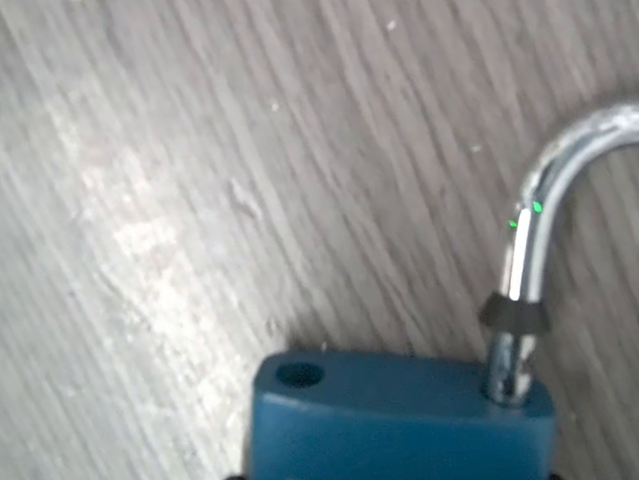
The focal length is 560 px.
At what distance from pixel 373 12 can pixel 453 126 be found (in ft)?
0.066

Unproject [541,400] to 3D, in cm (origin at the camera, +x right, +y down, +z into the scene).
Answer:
(3.3, 2.2, 8.2)

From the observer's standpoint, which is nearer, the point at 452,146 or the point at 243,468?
the point at 452,146

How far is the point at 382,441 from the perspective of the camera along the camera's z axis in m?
0.080

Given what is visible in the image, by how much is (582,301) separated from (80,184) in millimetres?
83

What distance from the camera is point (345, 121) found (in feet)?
0.282

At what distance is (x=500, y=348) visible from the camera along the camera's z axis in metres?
0.082

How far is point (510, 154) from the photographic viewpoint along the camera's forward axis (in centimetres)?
8.3

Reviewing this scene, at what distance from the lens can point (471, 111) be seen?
82mm

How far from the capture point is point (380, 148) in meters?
0.086

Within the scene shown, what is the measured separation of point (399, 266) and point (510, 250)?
0.058 feet

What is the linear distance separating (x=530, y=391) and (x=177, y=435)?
0.198ft

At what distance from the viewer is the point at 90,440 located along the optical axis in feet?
0.357

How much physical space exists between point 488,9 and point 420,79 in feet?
0.046

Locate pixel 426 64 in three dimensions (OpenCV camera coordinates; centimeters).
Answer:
(1.6, -2.5, 8.1)

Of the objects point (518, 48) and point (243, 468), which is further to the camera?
point (243, 468)

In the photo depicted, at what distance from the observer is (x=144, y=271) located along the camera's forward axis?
0.099m

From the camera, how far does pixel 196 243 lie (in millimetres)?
96

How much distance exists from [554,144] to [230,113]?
0.164ft

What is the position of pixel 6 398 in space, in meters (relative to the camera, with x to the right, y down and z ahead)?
(-0.053, 0.025, 0.110)
